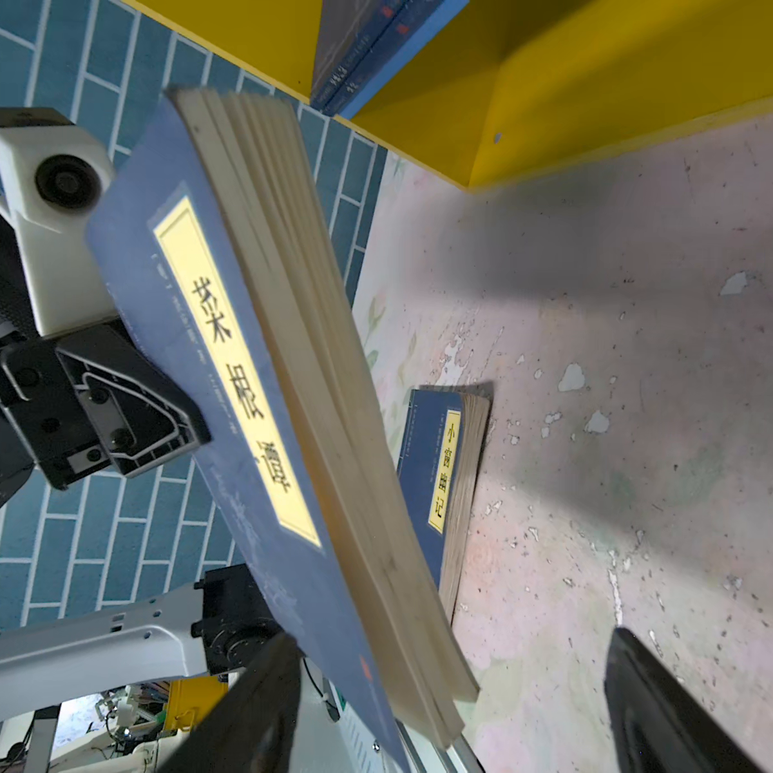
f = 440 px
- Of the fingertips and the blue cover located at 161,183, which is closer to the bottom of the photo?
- The fingertips
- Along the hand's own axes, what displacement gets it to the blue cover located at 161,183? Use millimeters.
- Left by 67 millimetres, up by 85 millimetres, forward by 57 millimetres
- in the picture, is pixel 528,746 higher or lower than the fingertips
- Lower
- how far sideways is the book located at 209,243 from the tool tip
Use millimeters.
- Left by 53 millimetres
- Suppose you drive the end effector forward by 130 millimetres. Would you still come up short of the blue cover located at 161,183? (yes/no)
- No
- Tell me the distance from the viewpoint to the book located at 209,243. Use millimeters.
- 101 millimetres
